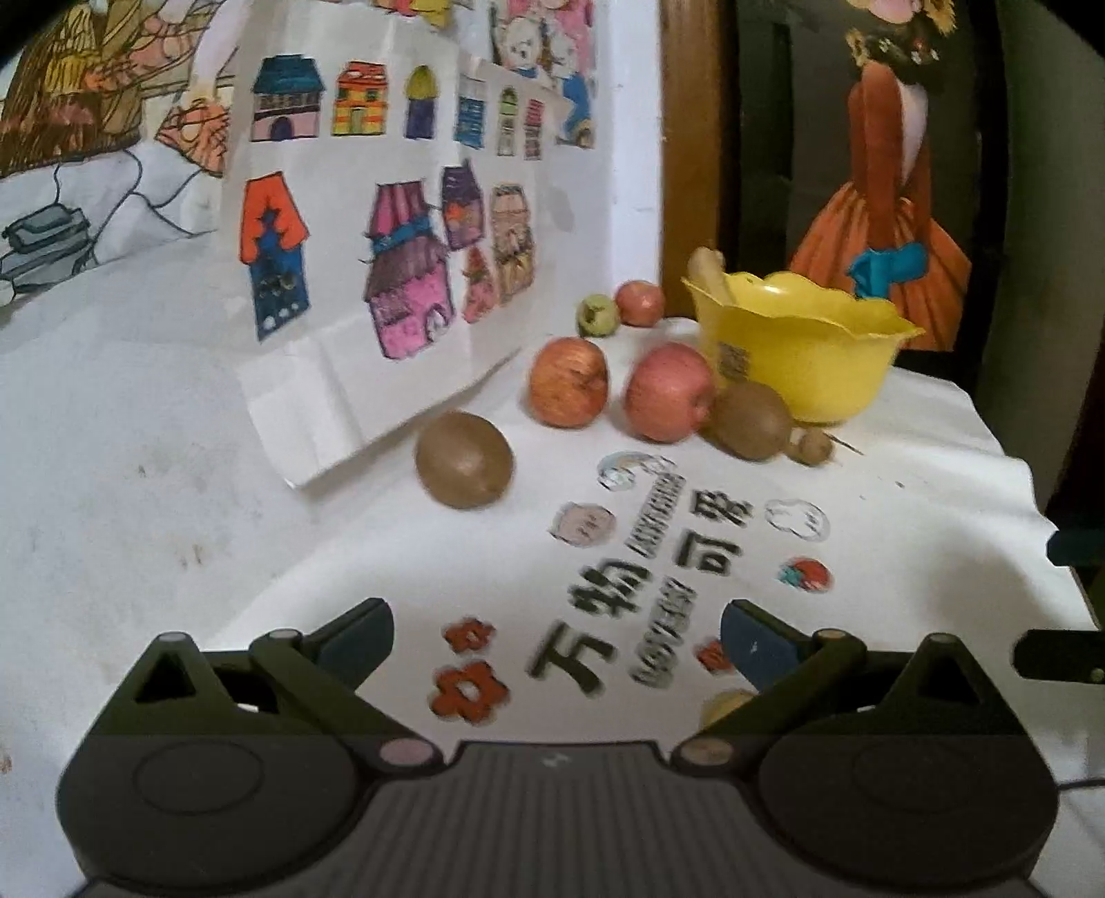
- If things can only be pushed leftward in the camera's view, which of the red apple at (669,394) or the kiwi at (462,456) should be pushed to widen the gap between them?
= the kiwi
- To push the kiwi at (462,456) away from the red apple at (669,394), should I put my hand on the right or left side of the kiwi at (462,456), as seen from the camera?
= right
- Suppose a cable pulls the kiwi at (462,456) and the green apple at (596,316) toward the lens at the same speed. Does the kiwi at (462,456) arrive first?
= yes
